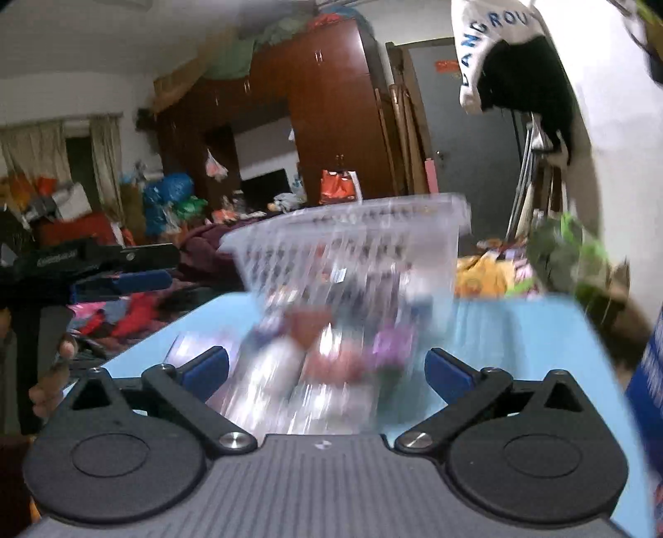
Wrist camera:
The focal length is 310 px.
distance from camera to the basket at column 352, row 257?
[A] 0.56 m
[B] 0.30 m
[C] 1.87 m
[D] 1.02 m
B
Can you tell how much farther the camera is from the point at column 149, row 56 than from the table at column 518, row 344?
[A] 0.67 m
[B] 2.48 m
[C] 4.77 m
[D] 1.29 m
B
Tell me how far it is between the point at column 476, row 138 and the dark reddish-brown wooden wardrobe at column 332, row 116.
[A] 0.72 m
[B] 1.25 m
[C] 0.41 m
B
